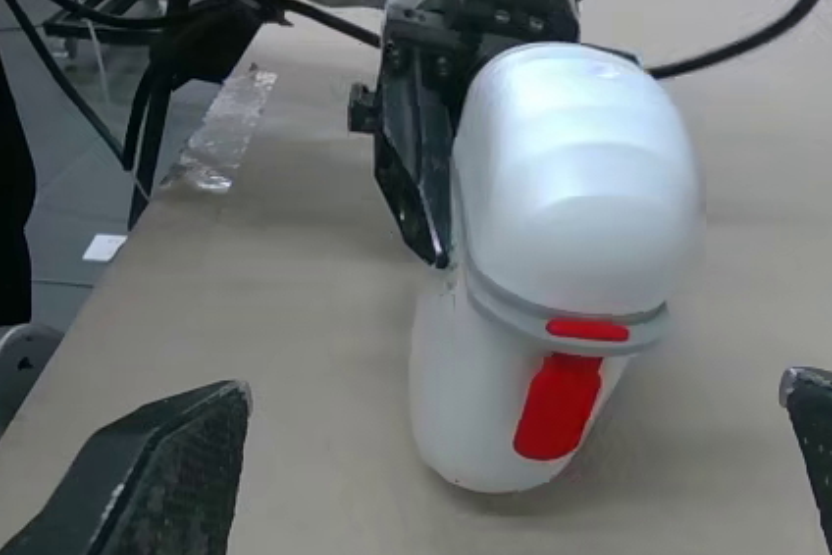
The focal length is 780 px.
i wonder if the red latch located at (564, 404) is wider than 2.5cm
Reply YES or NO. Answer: NO.
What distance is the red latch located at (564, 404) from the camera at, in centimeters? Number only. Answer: 16.1
